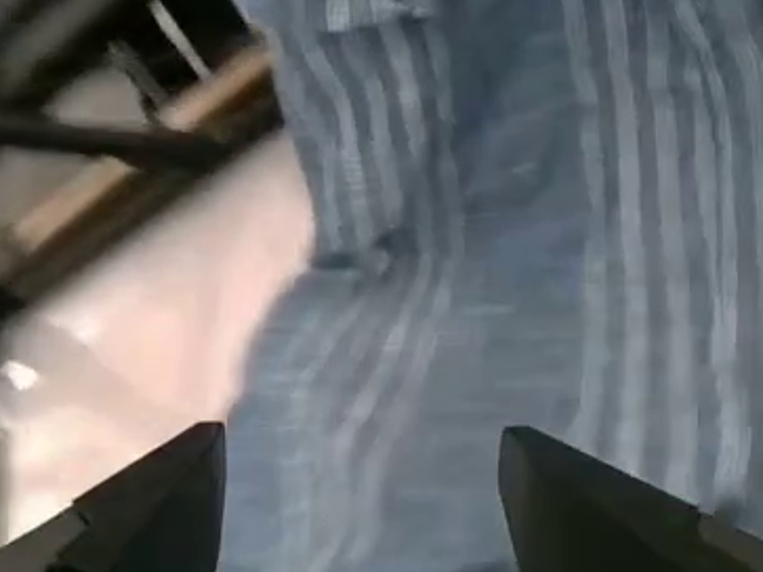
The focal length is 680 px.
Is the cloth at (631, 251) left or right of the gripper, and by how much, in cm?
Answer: right: 13.5 centimeters
